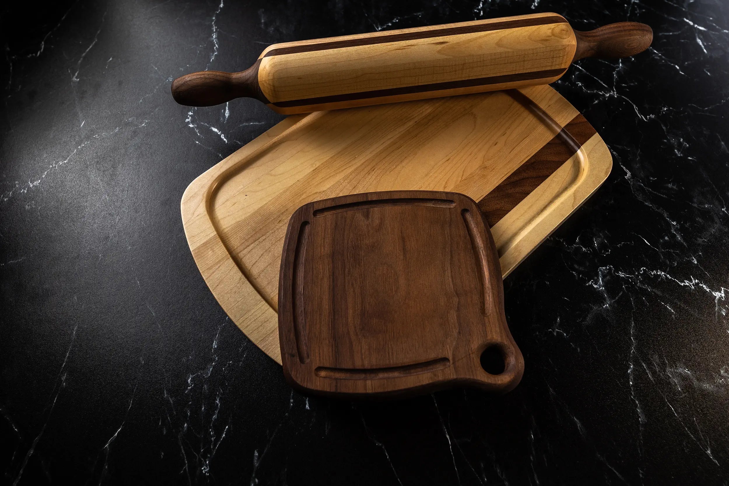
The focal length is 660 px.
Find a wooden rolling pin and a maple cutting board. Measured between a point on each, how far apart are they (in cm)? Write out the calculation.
Wooden rolling pin: at (413, 64), depth: about 62.0 cm
Maple cutting board: at (388, 155), depth: about 65.1 cm
Gap in the image plane: about 8.5 cm
Depth gap = 65.1 - 62.0 = 3.1 cm
Straight-line distance = sqrt(gap in the image plane^2 + depth gap^2) = sqrt(8.5^2 + 3.1^2) = 9.0 cm
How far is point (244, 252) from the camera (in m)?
0.607
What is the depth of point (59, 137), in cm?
70.1
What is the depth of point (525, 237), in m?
0.599
